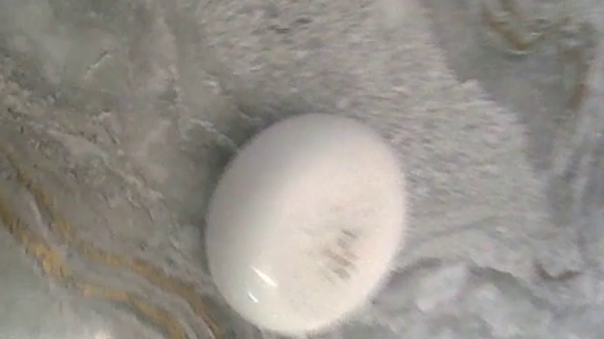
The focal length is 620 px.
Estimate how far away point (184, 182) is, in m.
0.133
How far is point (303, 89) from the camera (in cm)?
14.5
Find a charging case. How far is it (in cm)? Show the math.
Pixel: (306, 220)
Endpoints: (226, 302), (385, 143)
Size in pixels = sqrt((385 - 226)**2 + (302 - 143)**2) = 225 px
True size ~ 5.0 cm
Depth = focal length * true size / size in pixels = 620 * 5.0 / 225 = 13.8 cm
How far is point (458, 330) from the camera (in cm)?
22.6
